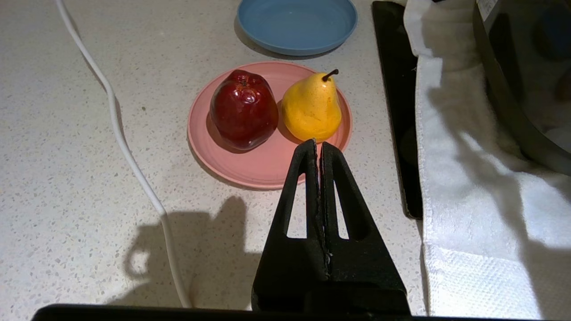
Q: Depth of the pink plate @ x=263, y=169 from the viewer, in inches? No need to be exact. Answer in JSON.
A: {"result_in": 13}
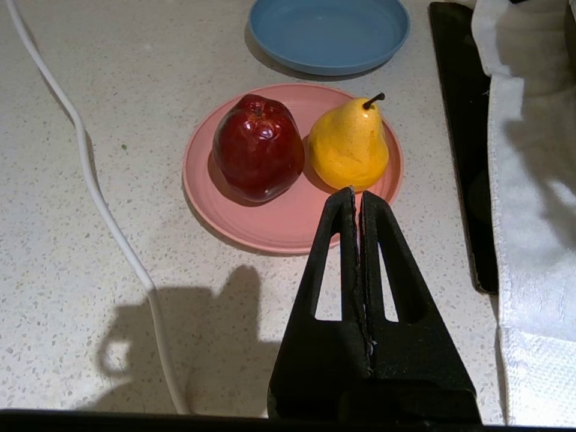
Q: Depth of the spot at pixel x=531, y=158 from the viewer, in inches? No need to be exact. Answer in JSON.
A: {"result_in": 15}
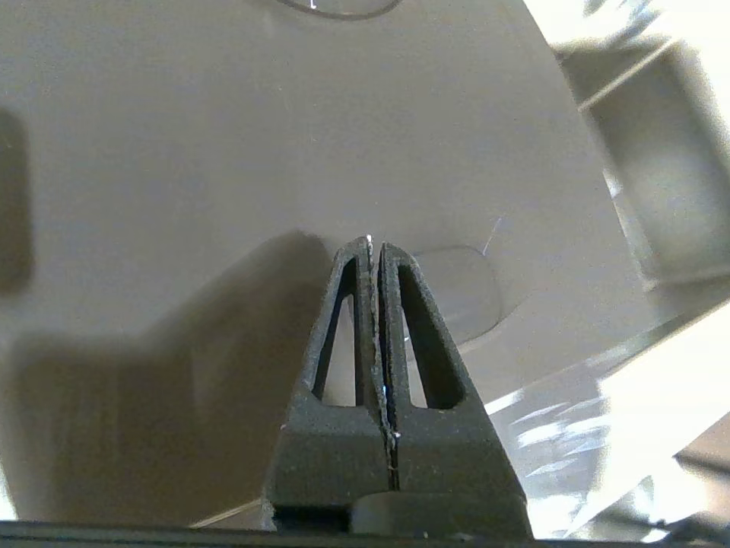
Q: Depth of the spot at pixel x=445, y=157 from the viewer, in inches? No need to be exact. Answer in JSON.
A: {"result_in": 8}
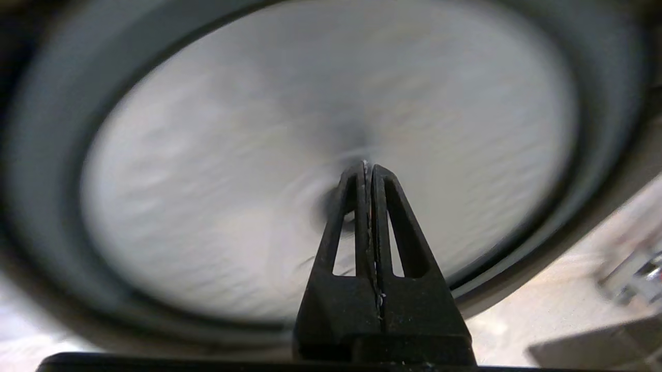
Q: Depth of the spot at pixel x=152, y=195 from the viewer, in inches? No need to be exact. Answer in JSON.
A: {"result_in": 6}
